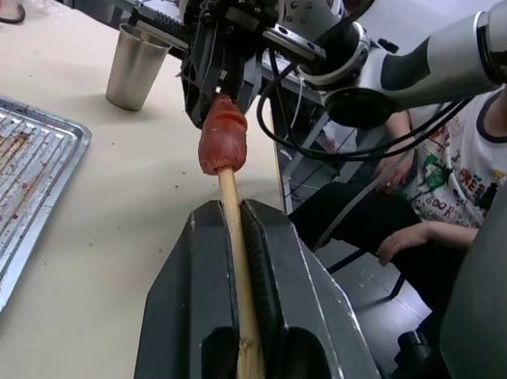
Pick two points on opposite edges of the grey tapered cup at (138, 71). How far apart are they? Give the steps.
Physical size ≈ 4.9 cm
Endpoints: (113, 62), (154, 78)
Size in pixels = sqrt((154 - 113)^2 + (78 - 62)^2) = 44 px
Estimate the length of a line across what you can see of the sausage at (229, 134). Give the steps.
Physical size ≈ 1.6 cm
Endpoints: (201, 134), (247, 135)
Size in pixels = sqrt((247 - 201)^2 + (135 - 134)^2) = 46 px
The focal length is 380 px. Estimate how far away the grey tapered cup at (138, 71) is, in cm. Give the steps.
Distance = focal length * physical size / size in pixels = 380 * 4.9 / 44 = 42.3 cm
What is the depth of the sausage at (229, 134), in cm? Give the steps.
Distance = focal length * physical size / size in pixels = 380 * 1.6 / 46 = 13.2 cm
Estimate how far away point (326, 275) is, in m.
0.069
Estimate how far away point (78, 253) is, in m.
0.237
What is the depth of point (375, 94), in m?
0.358
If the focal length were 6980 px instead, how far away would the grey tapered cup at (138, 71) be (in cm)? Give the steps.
Distance = focal length * physical size / size in pixels = 6980 * 4.9 / 44 = 777.3 cm
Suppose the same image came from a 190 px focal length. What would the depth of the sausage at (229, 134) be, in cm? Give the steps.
Distance = focal length * physical size / size in pixels = 190 * 1.6 / 46 = 6.6 cm
